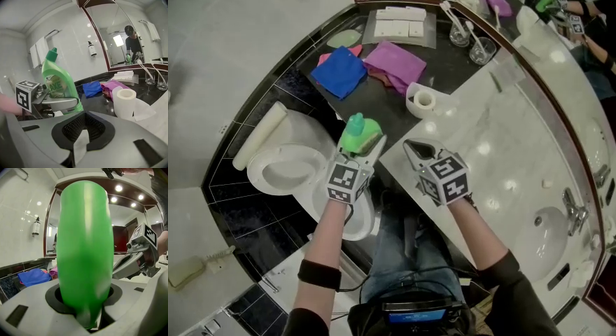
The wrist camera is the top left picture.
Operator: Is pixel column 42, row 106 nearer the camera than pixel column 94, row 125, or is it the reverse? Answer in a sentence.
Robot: That's pixel column 94, row 125.
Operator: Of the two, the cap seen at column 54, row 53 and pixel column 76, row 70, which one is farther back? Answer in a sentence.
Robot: I'd go with pixel column 76, row 70.
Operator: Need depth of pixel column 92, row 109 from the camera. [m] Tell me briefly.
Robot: Somewhere near 0.264 m.
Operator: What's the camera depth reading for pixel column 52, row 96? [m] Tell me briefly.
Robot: 0.143 m, roughly.
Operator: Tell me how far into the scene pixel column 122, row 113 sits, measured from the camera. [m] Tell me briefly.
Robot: About 0.138 m.
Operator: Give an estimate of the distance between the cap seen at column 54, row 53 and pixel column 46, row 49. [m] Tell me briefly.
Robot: 0.645 m or so.
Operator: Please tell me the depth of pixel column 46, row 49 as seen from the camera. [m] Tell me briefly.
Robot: Close to 0.503 m.
